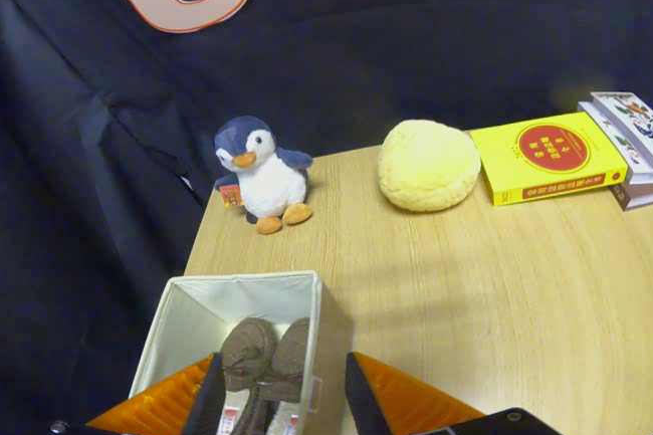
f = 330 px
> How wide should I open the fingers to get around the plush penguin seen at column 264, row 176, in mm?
Maybe 151 mm.
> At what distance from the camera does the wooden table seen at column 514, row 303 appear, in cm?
Approximately 33.6 cm.
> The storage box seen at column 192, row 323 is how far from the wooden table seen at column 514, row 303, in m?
Approximately 0.416 m.
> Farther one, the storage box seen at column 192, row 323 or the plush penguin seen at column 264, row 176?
The farther one is the plush penguin.
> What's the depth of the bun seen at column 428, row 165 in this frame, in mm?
The depth is 416 mm.
